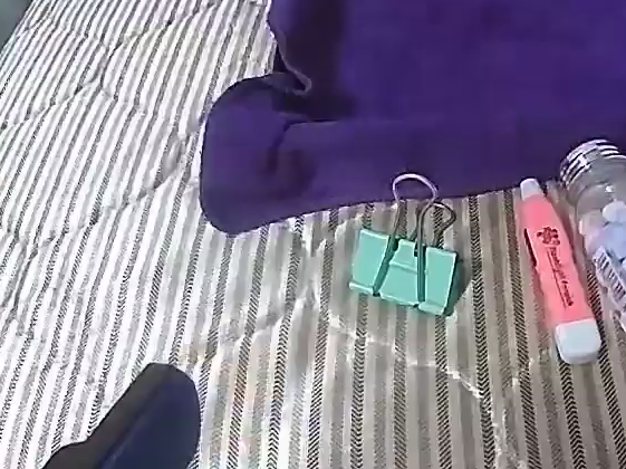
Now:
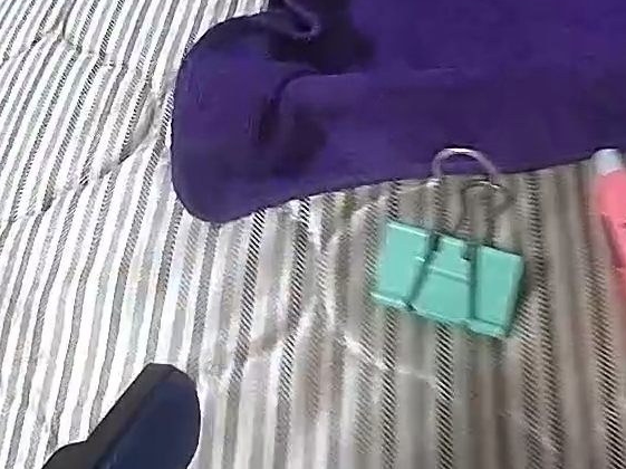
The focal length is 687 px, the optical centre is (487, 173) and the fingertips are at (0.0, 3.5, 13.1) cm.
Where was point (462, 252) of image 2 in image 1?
[414, 251]
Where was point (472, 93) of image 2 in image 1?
[428, 135]
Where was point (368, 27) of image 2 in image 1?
[350, 85]
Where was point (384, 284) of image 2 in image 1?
[357, 276]
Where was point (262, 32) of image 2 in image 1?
[268, 90]
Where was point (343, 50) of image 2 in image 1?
[330, 104]
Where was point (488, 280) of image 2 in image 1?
[433, 272]
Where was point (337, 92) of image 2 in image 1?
[325, 135]
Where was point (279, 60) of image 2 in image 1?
[281, 111]
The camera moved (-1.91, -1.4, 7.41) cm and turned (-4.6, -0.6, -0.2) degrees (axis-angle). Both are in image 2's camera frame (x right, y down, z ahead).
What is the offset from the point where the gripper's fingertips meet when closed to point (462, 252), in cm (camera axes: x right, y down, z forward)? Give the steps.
Match in image 1: (414, 251)
Lens distortion: small
Corrected for the turn = (414, 251) rotated by (4.6, 0.6, 0.2) degrees = (422, 195)
Shift in y = 195 - 252 = -57 px
Pixels from centre = 195 - 173 = 22 px
Depth = (focal length × move down - pixels from centre × move ahead) / shift = (687 × (-1.4) - 22 × 7.41) / (-57) = (-961.8 - 163.02) / (-57) = -1124.82 / (-57) = 19.7 cm
Right of the camera = (x - centre x) × depth / focal length = (462 - 487) × 19.7 / 687 = -0.7 cm
Down from the camera = (y - centre y) × depth / focal length = (252 - 173) × 19.7 / 687 = 2.3 cm
Offset = (right, down, depth) - fingertips = (-0.7, 2.3, 19.7) - (0.0, 3.5, 13.1) = (-0.7, -1.2, 6.6) cm
Is that point where the fingertips would close? no
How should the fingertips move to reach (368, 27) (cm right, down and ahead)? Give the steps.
Match in image 1: (350, 85)
Lens distortion: small
Corrected for the turn = (350, 85) rotated by (4.6, 0.6, 0.2) degrees = (356, 28)
Shift in x = 356 - 368 = -12 px
Pixels from centre = 356 - 487 = -131 px
Depth = (focal length × move right - pixels from centre × move ahead) / shift = (687 × (-1.91) - (-131) × 7.41) / (-12) = (-1312.17 - (-970.71)) / (-12) = -341.46 / (-12) = 28.5 cm
Right of the camera ≈ -5.1 cm
Down from the camera ≈ -6.3 cm
Offset = (right, down, depth) - fingertips = (-5.1, -6.3, 28.5) - (0.0, 3.5, 13.1) = (-5.1, -9.8, 15.4) cm
Is that point where the fingertips would close? no
